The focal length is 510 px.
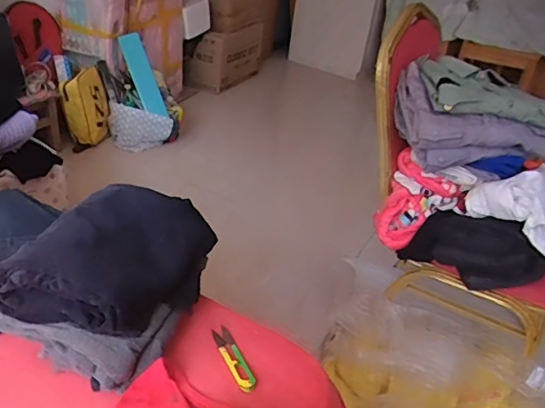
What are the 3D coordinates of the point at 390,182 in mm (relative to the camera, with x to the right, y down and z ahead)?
(286, -53, 1244)

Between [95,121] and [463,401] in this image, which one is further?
[95,121]

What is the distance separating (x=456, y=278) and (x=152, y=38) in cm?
208.8

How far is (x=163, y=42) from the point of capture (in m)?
2.663

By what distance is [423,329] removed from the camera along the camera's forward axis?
4.039 ft

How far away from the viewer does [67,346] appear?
0.592 metres

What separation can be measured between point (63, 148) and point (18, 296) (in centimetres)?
190.2

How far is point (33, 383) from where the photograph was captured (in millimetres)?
619

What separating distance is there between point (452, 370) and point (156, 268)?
76.8cm

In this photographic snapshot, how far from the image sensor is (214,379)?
655 millimetres

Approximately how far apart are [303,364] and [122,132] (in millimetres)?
1990

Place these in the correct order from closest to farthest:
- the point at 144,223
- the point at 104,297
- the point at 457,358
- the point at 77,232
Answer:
1. the point at 104,297
2. the point at 77,232
3. the point at 144,223
4. the point at 457,358

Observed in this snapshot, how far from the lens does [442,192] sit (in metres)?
1.180

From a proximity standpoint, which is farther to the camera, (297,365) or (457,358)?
(457,358)

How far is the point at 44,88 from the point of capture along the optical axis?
7.239ft

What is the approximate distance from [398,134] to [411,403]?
635 millimetres

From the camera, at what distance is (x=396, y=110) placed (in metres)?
1.144

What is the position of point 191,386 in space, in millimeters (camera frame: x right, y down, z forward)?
(-103, 233, 642)

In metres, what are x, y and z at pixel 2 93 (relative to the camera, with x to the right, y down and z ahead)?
(-1.037, -0.426, 1.917)

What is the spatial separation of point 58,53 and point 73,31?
0.418 feet

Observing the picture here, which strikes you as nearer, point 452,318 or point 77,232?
point 77,232

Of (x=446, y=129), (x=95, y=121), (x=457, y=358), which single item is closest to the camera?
(x=446, y=129)

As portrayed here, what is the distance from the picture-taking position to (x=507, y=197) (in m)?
1.056
